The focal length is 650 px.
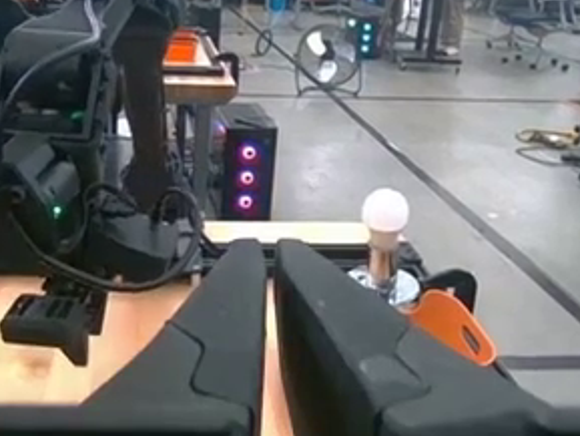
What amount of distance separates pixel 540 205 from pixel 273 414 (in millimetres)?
3492

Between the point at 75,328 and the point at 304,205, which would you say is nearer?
the point at 75,328

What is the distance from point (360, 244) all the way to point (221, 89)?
1356 mm

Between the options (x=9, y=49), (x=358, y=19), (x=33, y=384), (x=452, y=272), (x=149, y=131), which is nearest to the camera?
(x=9, y=49)

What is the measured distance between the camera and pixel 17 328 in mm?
453

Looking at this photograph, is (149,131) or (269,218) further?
(269,218)

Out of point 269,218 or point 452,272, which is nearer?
point 452,272

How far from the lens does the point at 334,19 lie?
5.56 m

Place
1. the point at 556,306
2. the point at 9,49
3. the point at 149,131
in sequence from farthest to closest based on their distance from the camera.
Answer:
the point at 556,306 > the point at 149,131 > the point at 9,49

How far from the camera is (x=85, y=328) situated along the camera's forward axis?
0.47 m

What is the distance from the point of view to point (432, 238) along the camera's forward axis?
3.33 metres

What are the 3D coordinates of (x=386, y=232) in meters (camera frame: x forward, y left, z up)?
(0.856, -0.118, -0.016)

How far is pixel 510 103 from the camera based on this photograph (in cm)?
577.5

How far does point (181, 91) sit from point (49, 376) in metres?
1.65

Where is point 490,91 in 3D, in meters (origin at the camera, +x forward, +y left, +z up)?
(6.019, -1.757, 1.138)

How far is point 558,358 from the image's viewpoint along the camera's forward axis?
246.8 cm

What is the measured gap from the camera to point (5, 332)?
1.487 ft

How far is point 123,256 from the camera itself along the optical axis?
1.666 feet

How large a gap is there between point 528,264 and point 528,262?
26 mm

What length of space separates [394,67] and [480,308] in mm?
3822

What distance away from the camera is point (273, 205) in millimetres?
3439

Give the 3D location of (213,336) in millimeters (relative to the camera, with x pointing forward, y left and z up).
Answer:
(70, 8, -13)

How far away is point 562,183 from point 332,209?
163.1 centimetres
